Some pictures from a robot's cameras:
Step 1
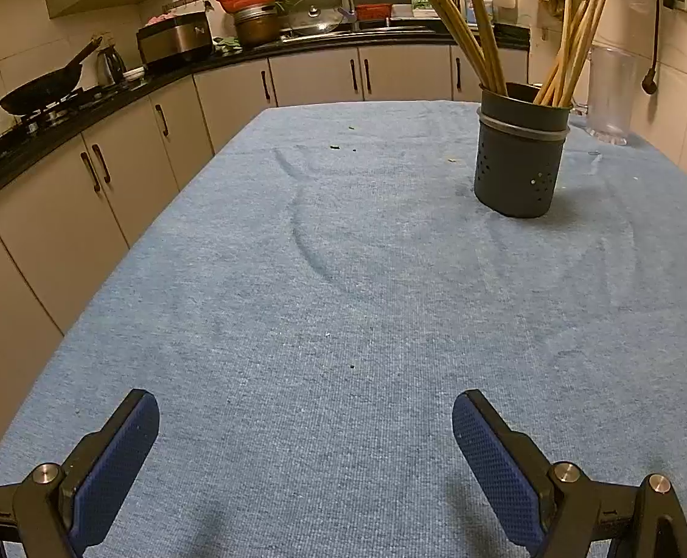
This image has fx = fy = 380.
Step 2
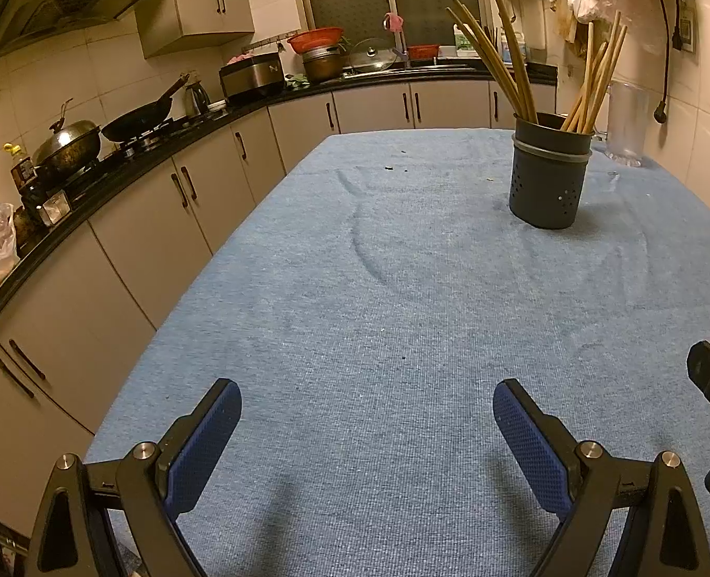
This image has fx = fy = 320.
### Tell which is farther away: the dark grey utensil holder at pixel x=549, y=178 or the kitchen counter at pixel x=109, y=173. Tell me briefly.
It would be the kitchen counter.

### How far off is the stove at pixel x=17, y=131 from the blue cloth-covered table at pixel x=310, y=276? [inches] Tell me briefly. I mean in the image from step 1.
I'd say 52.0 inches.

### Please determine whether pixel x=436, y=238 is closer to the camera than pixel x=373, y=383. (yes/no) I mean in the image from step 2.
No

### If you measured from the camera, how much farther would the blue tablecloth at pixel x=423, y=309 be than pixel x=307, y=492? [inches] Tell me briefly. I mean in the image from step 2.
3.3 inches, approximately.

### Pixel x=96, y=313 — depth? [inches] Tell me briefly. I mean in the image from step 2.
Roughly 25.2 inches.

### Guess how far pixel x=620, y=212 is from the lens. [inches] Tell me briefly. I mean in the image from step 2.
About 10.8 inches from the camera.

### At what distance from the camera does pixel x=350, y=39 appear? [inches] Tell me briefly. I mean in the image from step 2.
Depth: 62.8 inches.

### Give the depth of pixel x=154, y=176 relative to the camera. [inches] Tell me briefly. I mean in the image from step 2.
The depth is 32.3 inches.

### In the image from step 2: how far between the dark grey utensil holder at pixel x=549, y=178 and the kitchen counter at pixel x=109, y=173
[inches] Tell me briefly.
Around 44.1 inches, point to point.

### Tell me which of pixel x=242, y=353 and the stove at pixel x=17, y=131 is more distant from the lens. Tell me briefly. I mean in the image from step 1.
I think the stove at pixel x=17, y=131.

